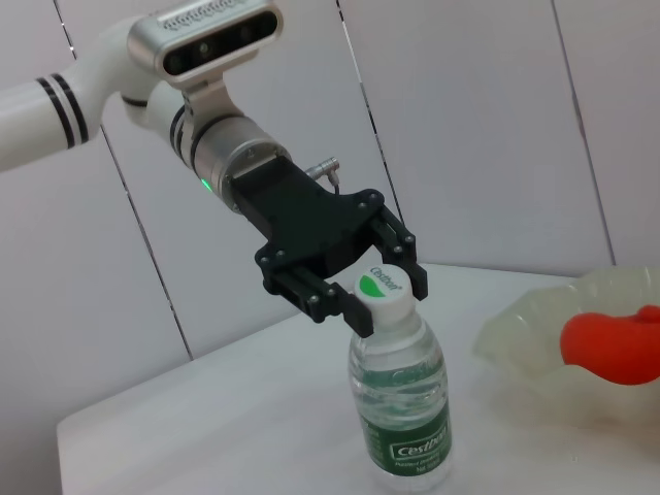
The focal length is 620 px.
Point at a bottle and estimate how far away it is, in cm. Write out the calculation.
Location: (397, 370)
Edges: (352, 386), (445, 371)
Apparent size = sqrt((445 - 352)^2 + (386 - 371)^2) = 94 px
Physical size: about 5.9 cm
Depth = focal length * physical size / apparent size = 620 * 5.9 / 94 = 38.9 cm
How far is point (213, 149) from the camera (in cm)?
42.2
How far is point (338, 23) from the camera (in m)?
0.990
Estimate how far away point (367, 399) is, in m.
0.395
